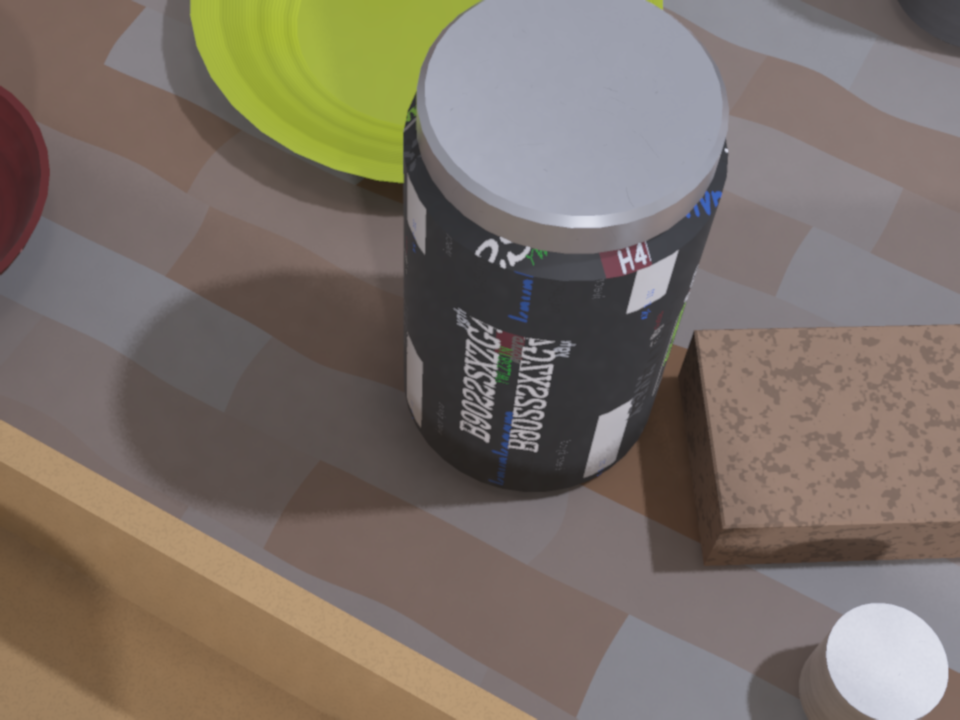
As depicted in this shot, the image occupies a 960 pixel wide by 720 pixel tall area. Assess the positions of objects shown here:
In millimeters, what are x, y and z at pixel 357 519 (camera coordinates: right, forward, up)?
(-40, 461, -52)

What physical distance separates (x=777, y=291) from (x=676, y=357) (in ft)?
0.156

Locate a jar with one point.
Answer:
(553, 230)

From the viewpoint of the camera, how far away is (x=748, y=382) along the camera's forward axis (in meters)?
0.455

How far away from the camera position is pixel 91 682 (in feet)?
1.405

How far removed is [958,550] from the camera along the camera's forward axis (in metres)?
0.458

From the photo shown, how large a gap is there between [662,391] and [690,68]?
0.155 metres

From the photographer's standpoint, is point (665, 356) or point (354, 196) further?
point (354, 196)

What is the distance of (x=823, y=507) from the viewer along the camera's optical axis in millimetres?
435

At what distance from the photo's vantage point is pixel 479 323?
380mm

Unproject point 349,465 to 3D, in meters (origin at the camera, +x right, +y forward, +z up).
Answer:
(-0.043, 0.470, -0.035)

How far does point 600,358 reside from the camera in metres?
0.389

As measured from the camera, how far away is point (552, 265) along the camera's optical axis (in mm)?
350

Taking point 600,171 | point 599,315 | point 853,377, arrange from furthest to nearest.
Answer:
point 853,377 → point 599,315 → point 600,171

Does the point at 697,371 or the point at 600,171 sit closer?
the point at 600,171

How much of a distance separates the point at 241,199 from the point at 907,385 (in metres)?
0.242

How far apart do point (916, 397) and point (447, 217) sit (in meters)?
0.184

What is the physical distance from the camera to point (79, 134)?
0.531 m
